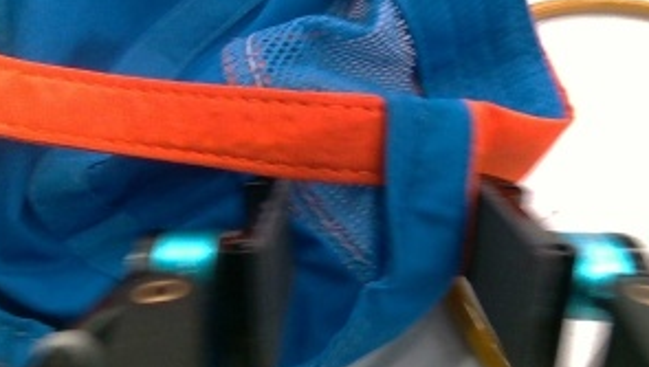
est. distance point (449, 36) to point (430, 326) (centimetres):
6.4
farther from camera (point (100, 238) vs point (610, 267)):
point (100, 238)
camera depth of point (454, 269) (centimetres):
8.6
